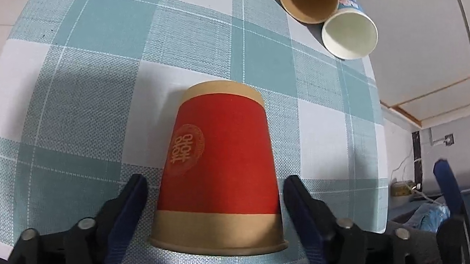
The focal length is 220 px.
(1) Need the closer of the red paper cup near (219,177) and the checked table near (79,101) to the camera.
Solution: red paper cup
(2) need width of the red paper cup near (219,177)
In m, please. Digits only.
Solution: 0.053
